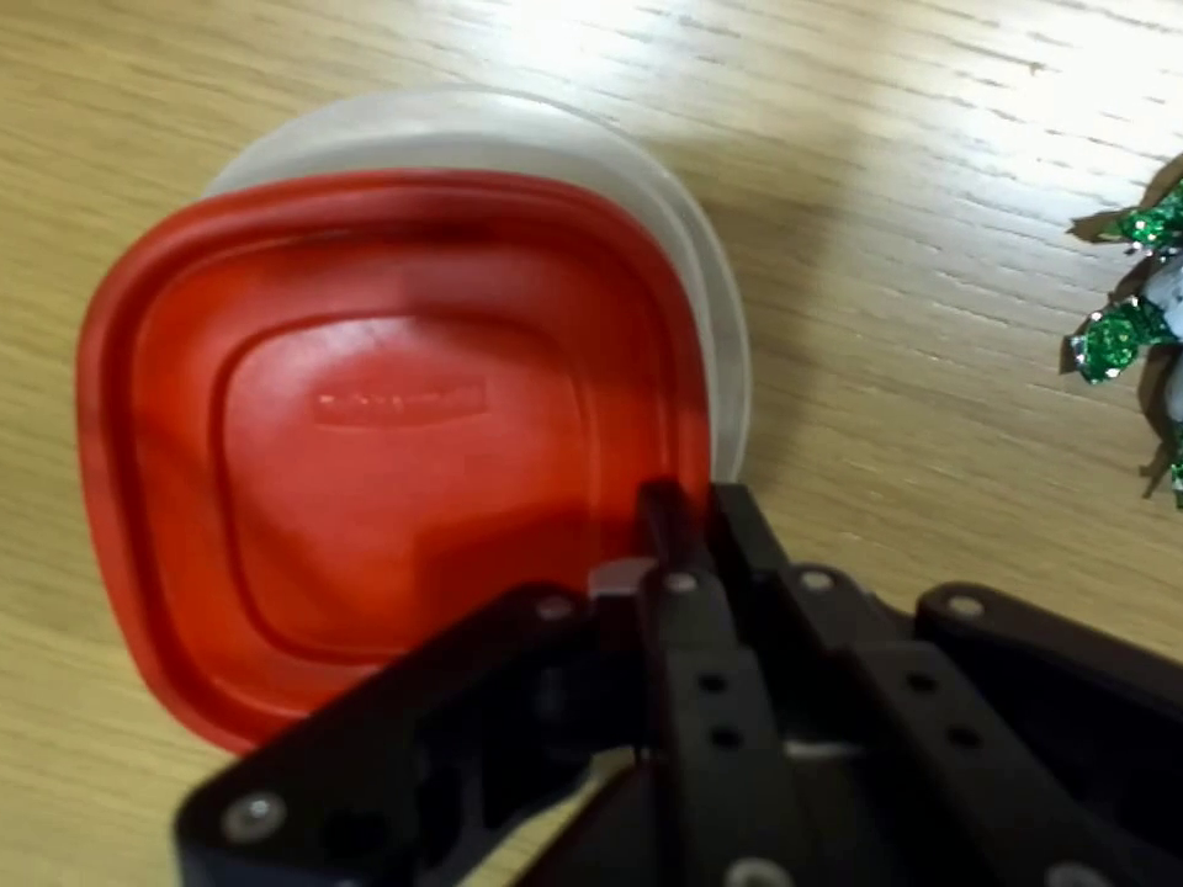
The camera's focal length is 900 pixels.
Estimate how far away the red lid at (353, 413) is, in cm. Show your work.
Actual span ≈ 12.5 cm
Edge pixels: (93, 537), (666, 265)
Span in the image = √((666 - 93)² + (537 - 265)²) = 634 px
Depth = focal length × actual span / span in the image = 900 × 12.5 / 634 = 17.7 cm
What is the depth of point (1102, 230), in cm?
21.9
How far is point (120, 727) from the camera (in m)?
0.309
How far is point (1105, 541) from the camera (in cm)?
25.7
